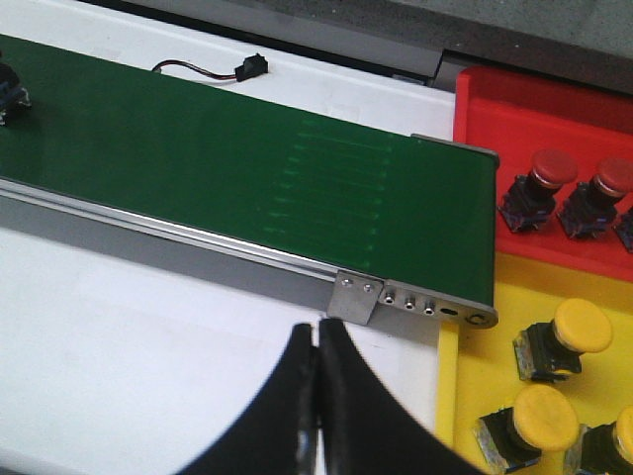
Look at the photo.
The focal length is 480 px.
<question>Does the surface at (563,208) lie farther from the camera than the surface at (454,358)?</question>
<answer>yes</answer>
<question>Find the distance between the surface at (417,253) and the camera. I need it in millimetres. Don't use digits.</question>
<answer>three hundred fifty-six millimetres</answer>
<question>Depth to the surface at (330,83), please. I need it in millimetres. Don't use digits.</question>
<answer>five hundred sixty-six millimetres</answer>
<question>Would you say the surface at (70,66) or the surface at (225,243) is farther from the camera?</question>
<answer>the surface at (70,66)</answer>
<question>How far is the surface at (436,387) from me, looking through this camera in millimetres? Don't use digits.</question>
<answer>three hundred forty-eight millimetres</answer>
